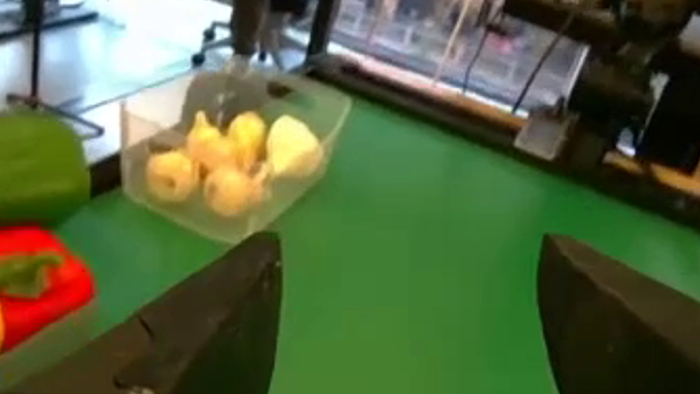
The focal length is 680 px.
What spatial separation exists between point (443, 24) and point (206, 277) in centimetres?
358.0

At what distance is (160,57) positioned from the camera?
3.093 m

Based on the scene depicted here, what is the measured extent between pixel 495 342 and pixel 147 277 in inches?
10.36

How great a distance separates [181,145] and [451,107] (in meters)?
0.462

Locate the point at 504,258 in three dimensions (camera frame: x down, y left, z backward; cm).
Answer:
(5.6, -14.1, -62.7)

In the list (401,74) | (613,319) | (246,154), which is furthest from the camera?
(401,74)

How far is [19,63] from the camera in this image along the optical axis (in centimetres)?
266.9

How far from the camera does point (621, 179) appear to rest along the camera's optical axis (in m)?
0.818

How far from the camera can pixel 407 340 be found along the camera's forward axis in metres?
0.501

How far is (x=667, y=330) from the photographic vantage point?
7.2cm

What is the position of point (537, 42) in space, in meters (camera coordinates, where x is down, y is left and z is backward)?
(-0.279, -0.338, -1.207)

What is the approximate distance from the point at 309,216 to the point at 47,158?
0.880 feet

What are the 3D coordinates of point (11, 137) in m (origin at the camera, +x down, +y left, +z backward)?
(-0.034, 0.188, -0.374)

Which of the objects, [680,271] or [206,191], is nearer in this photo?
[206,191]

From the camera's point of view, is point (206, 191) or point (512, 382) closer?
point (512, 382)

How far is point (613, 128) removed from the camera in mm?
797

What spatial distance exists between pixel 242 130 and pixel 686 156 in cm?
78.4

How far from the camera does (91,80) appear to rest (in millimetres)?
2724

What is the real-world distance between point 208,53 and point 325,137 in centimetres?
271.2

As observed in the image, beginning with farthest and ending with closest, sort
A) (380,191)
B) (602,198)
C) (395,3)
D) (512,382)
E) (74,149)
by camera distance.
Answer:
1. (395,3)
2. (602,198)
3. (380,191)
4. (512,382)
5. (74,149)

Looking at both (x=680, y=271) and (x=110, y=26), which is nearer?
(x=680, y=271)

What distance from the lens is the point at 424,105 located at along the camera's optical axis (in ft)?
2.895

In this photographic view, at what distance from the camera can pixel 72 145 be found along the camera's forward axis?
397 millimetres
